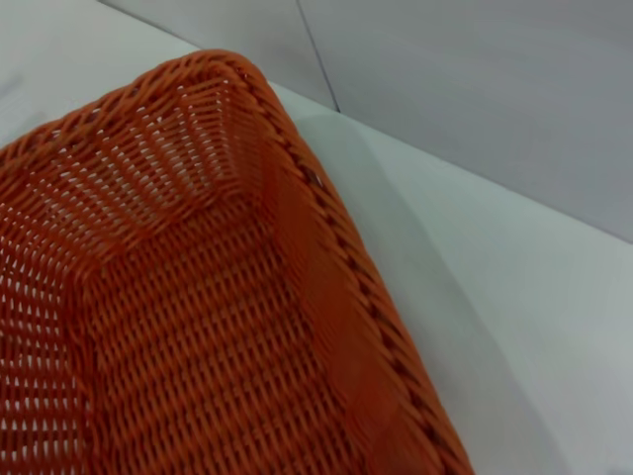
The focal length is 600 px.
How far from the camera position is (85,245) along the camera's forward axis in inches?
16.39

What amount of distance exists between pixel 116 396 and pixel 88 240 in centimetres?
10.8

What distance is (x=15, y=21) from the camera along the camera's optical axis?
62.9 cm

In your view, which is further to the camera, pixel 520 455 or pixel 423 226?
pixel 423 226

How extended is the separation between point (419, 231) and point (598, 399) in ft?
0.455

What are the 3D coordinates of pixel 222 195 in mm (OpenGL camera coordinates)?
(-74, 32, -436)

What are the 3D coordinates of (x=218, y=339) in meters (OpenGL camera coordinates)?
(-0.067, -0.064, -0.383)

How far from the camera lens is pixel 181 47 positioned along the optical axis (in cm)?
53.0

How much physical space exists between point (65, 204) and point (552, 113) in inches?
11.51

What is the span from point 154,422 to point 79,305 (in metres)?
0.107

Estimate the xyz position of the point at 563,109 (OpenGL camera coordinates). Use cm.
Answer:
(11.0, 5.9, -27.6)

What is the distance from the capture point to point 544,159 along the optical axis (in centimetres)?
32.2

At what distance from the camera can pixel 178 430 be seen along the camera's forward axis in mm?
358

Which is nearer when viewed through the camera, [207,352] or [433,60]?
[433,60]

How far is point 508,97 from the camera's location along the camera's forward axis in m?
0.294

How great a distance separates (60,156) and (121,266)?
98 millimetres

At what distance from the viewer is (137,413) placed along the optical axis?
1.217ft

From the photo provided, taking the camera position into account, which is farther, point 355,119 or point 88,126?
point 355,119

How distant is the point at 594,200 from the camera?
326 millimetres

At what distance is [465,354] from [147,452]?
19.3 centimetres

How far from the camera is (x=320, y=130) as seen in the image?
1.450 ft
